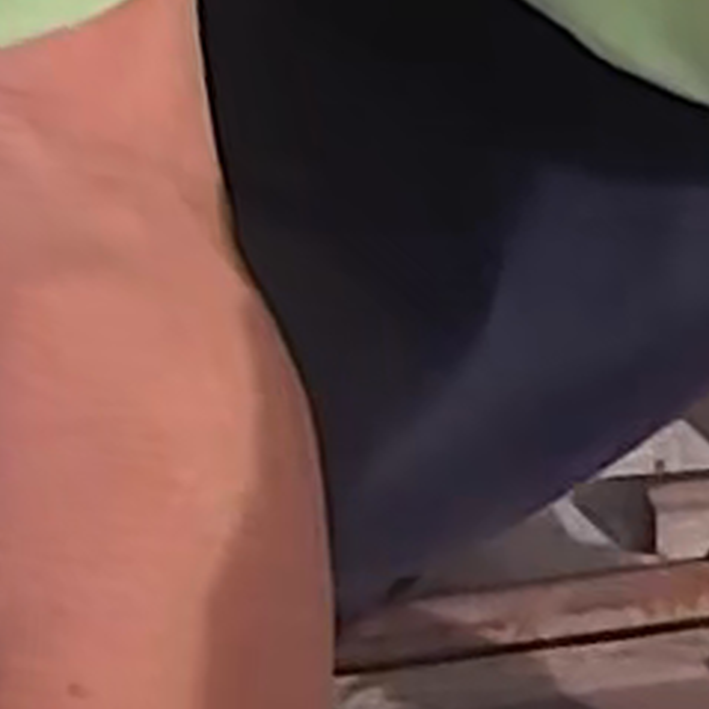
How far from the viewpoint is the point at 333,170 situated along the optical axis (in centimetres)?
40.2

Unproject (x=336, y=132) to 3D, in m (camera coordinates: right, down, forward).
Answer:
(-0.004, -0.051, 0.405)

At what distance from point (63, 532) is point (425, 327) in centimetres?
16.2

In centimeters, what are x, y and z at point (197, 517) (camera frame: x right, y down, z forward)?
(-2.5, 2.5, 27.8)

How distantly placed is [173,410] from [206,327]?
0.022 metres

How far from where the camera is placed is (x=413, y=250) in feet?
1.351

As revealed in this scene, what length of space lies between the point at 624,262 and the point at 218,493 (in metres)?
0.205

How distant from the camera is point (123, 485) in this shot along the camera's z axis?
10.73 inches

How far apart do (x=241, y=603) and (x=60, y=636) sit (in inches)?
1.29

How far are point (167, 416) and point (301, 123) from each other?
0.129m

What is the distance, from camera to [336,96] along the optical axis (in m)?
0.407

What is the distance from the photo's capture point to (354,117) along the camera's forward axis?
0.409m

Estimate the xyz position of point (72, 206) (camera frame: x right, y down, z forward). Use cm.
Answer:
(-4.8, -2.5, 30.2)

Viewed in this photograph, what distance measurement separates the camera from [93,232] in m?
0.302

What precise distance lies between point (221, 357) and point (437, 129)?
0.459 feet

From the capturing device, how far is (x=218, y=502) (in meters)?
0.282

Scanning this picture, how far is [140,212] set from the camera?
0.313 m

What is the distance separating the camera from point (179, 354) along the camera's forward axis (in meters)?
0.296
